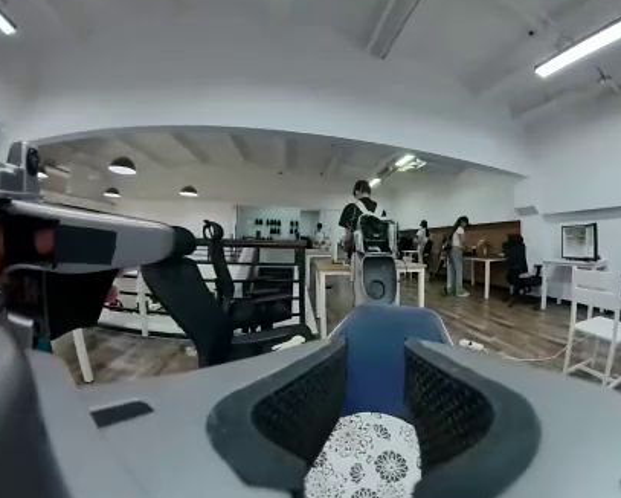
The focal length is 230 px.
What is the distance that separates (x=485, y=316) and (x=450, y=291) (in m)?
1.282

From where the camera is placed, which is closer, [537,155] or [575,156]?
[575,156]

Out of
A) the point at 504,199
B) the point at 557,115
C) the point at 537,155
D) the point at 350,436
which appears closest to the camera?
the point at 350,436

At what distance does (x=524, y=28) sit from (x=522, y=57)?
481 millimetres

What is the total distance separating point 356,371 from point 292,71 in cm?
268.9

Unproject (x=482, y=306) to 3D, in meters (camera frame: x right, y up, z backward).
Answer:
(2.434, -0.919, -2.712)

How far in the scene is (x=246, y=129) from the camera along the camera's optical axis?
2167mm

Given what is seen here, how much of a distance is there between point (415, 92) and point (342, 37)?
3.683 feet

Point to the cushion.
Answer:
(360, 480)

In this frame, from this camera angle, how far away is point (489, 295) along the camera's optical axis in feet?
10.380

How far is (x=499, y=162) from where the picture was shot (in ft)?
7.671

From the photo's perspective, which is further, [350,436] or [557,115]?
[557,115]

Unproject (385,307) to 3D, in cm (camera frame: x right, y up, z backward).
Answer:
(22.5, -18.8, -68.7)

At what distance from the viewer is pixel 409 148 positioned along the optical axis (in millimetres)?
2251

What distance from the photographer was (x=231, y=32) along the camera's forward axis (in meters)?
2.016

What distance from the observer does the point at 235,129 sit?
2.173 m

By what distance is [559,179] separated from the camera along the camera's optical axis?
6.326 ft

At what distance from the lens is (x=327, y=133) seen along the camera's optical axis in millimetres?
2174
